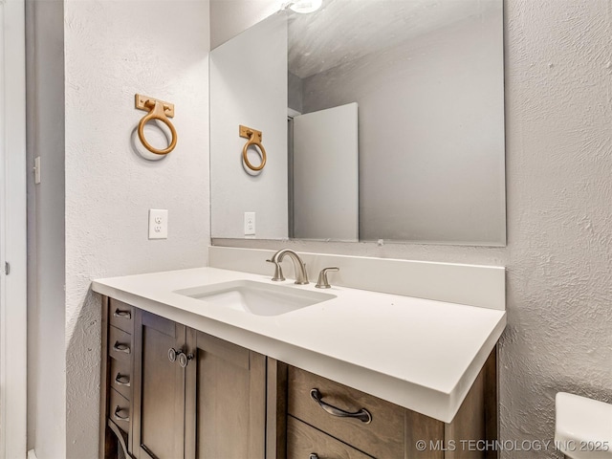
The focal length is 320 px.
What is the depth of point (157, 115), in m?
1.292
